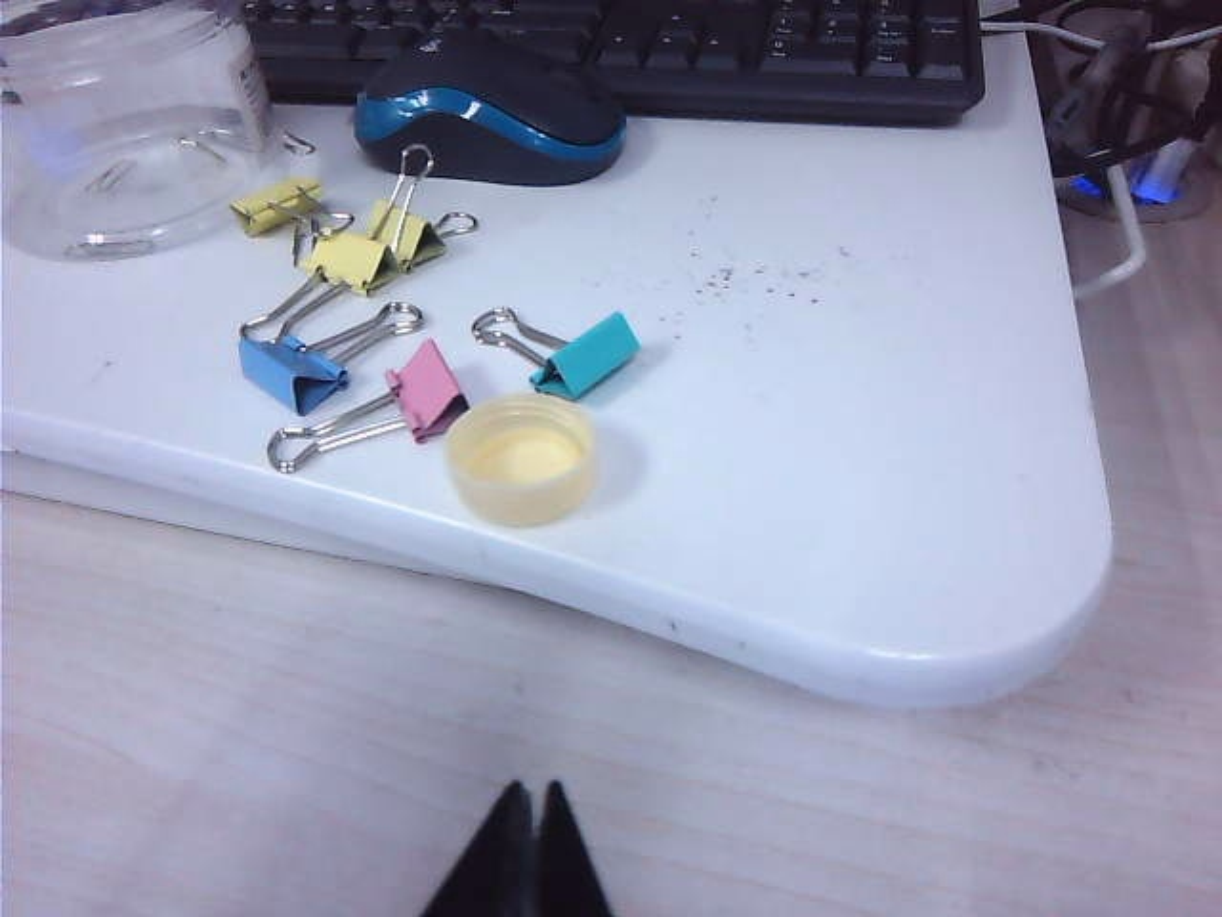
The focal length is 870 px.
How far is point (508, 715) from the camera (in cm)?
22.2
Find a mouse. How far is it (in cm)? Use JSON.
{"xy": [491, 128], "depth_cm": 29.3}
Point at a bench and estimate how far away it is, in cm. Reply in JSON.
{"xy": [860, 402], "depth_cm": 21.7}
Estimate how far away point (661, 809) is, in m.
0.203
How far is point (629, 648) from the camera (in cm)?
23.5
